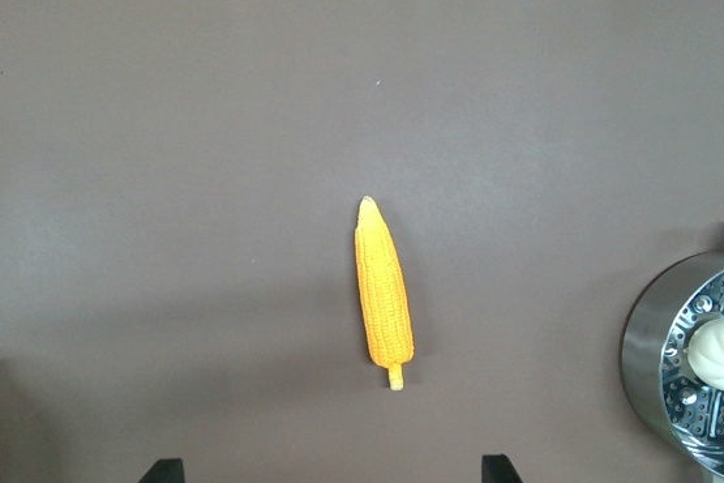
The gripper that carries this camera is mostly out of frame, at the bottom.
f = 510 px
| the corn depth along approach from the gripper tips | 35.7 centimeters |
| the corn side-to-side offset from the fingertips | right 3.0 centimeters |
